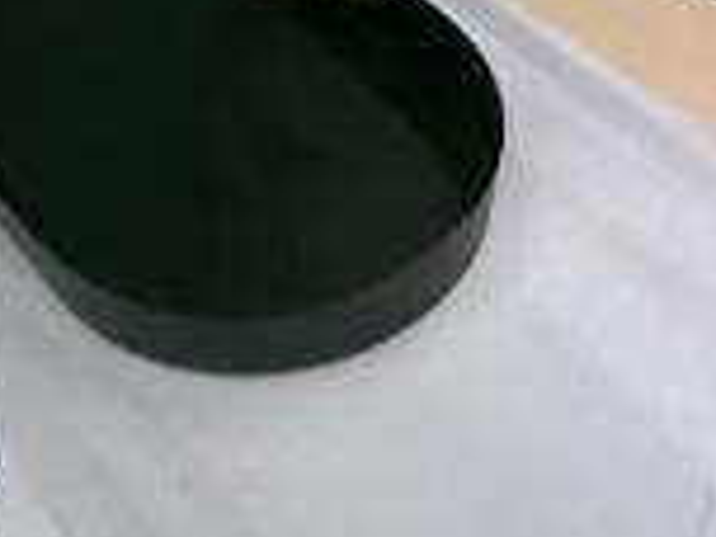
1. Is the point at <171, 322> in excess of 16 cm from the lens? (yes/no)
yes
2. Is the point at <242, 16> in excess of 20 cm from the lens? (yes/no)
yes
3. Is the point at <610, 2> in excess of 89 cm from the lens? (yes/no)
no
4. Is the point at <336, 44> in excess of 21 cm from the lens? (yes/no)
yes
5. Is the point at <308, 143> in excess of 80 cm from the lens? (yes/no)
no
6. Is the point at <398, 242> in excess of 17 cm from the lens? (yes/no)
yes
